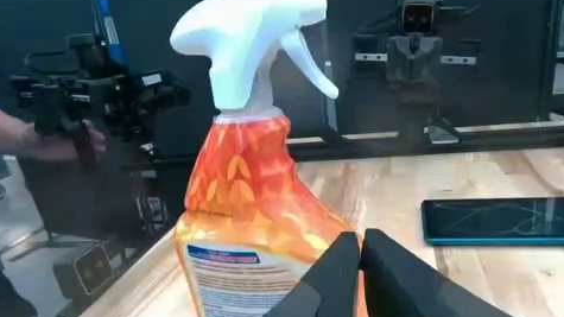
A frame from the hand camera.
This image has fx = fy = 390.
- If you cut the photo in half but wanted to keep the phone, which half would you keep, left or right?
A. right
B. left
- A.
- Suppose the image were accidentally flipped horizontally. Would the phone then show up to the right or left of the bottle at 236,222?
A. left
B. right
- A.
- If a torch held at the camera lights two identical objects, which ends up lit more weakly, the phone or the bottle at 236,222?
A. the phone
B. the bottle
- A.
- Suppose the phone and the bottle at 236,222 were shifted, keeping their distances from the camera, so it looked straight through both. Which would be in front, the phone or the bottle at 236,222?
A. the bottle
B. the phone
- A.
